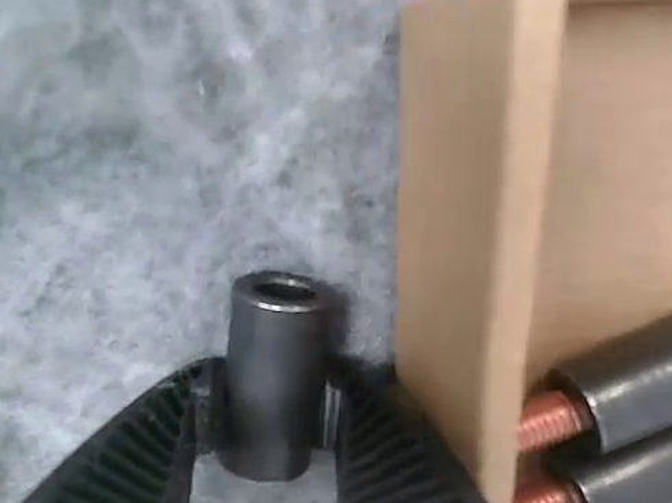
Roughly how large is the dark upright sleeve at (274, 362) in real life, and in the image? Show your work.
True size ≈ 3.9 cm
Opposite edges: (256, 479), (289, 275)
Size in the image = √((289 - 256)² + (479 - 275)²) = 207 px
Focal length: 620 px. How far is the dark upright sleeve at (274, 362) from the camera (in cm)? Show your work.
Depth = focal length × true size / size in the image = 620 × 3.9 / 207 = 11.7 cm
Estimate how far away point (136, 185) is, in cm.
11.6
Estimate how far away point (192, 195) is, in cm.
11.8
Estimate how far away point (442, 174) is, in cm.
10.1
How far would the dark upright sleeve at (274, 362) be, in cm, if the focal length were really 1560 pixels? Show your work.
Depth = focal length × true size / size in the image = 1560 × 3.9 / 207 = 29.4 cm
